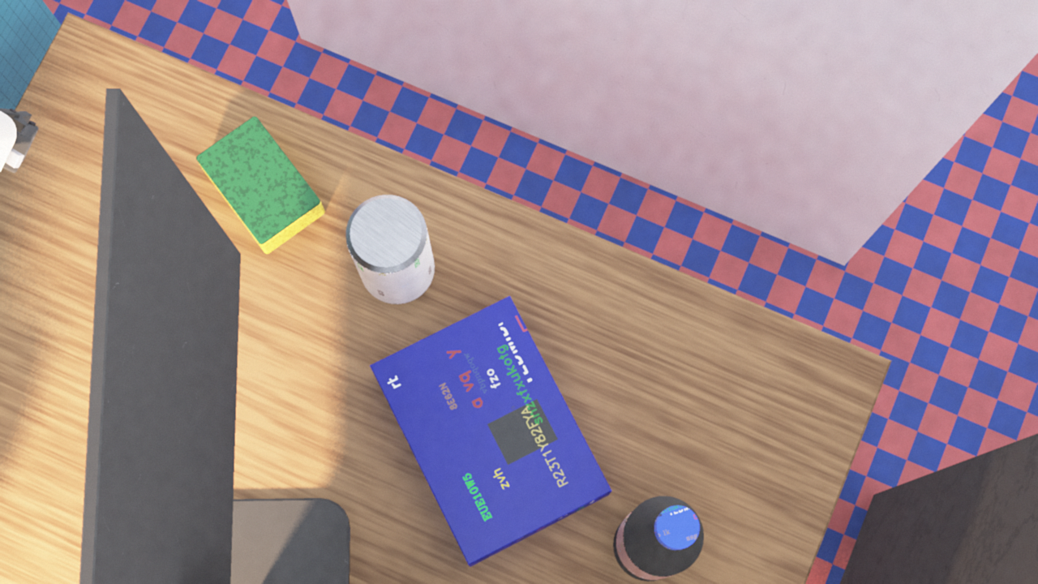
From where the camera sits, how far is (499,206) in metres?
1.299

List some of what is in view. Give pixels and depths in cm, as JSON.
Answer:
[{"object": "sponge", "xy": [260, 184], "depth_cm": 126.4}, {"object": "box", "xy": [491, 431], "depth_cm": 121.3}]

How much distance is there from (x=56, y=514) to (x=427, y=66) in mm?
924

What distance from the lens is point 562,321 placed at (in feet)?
4.184

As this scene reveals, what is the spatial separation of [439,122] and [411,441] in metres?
0.917

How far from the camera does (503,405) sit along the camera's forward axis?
1.218m

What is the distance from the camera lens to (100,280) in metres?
0.793

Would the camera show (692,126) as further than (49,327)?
Yes

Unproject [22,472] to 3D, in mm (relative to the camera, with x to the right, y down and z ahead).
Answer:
(-429, 156, 1244)

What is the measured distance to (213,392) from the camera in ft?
3.497

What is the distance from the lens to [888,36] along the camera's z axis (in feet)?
4.423

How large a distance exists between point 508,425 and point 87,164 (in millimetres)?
455

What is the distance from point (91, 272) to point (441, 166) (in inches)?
32.09

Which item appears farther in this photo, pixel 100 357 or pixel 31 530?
pixel 31 530

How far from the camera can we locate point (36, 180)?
4.277 ft

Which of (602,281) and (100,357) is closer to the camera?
(100,357)

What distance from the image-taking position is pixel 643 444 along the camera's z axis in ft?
4.104

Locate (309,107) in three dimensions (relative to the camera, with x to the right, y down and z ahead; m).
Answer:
(-0.299, -0.263, 2.056)
